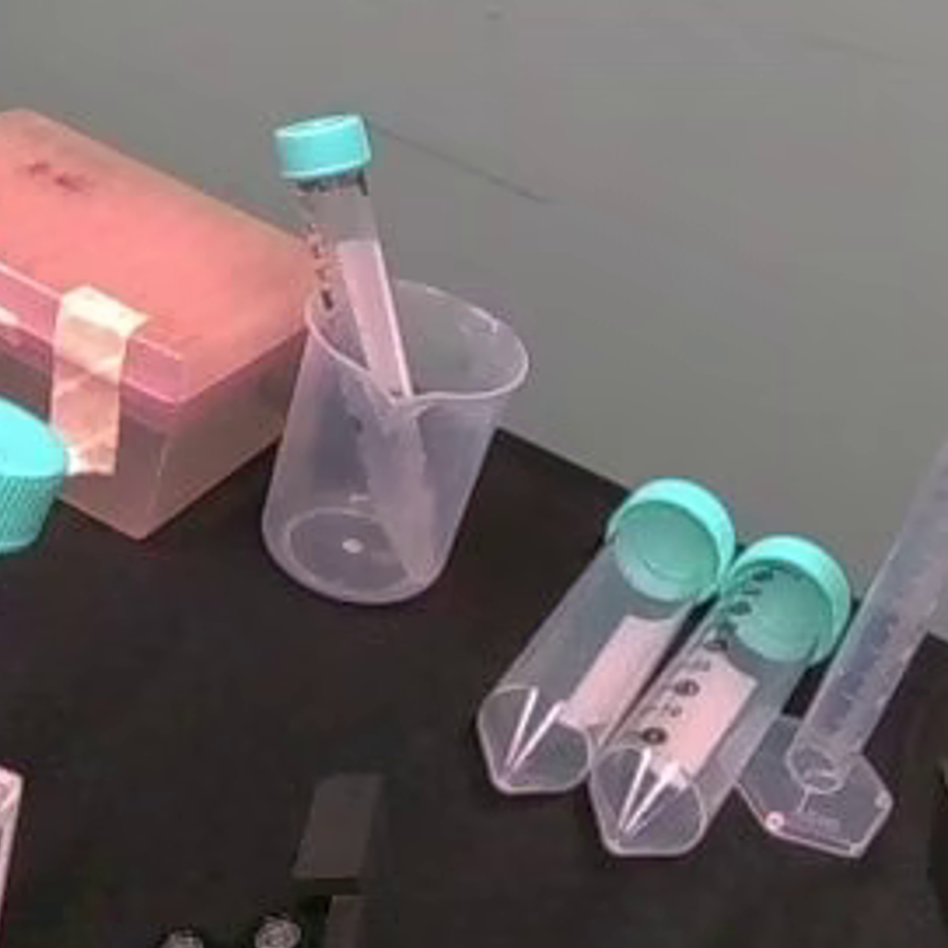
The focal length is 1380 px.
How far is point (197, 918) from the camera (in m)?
0.260
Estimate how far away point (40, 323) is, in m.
0.331
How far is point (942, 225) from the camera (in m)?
0.644
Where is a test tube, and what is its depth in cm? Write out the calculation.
Position in the image: (603, 641)
Endpoints: (557, 608), (652, 673)
Apparent size = √((652 − 557)² + (673 − 608)²) = 115 px
True size ≈ 3.0 cm
Distance = focal length × true size / apparent size = 1380 × 3.0 / 115 = 36.0 cm
